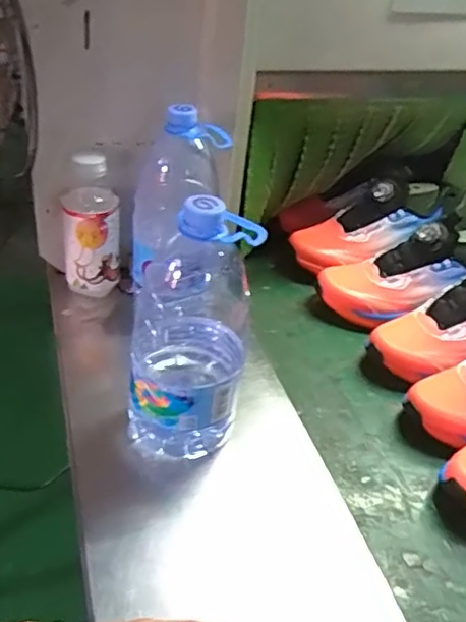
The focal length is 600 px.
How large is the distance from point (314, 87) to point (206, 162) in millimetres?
198

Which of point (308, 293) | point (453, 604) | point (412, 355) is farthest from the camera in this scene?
point (308, 293)

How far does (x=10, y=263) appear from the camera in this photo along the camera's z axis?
5.565 ft

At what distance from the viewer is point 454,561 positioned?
554 mm

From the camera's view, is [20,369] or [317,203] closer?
[317,203]

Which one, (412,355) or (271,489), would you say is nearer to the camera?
(271,489)

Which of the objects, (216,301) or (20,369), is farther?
(20,369)

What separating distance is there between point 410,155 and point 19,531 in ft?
3.320

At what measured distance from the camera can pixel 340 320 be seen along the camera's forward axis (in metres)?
0.822

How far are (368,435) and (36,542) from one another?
0.814m

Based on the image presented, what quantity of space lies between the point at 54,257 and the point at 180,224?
0.356 meters

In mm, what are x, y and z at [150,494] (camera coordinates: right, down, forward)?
(-75, 166, 541)

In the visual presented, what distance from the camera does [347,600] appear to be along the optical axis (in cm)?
49.0

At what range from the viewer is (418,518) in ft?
1.928

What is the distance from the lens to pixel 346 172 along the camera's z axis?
0.905 m

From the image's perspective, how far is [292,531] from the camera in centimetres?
53.4

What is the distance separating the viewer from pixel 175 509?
20.90 inches

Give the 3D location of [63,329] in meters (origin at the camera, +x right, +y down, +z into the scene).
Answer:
(-0.209, 0.023, 0.734)

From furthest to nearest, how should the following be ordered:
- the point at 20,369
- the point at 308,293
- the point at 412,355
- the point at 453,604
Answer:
1. the point at 20,369
2. the point at 308,293
3. the point at 412,355
4. the point at 453,604

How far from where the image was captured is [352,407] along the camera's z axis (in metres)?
0.701

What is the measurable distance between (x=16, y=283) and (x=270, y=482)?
4.276 ft

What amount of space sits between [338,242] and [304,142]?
157 millimetres

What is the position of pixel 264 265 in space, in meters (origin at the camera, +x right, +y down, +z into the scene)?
(0.047, -0.071, 0.940)
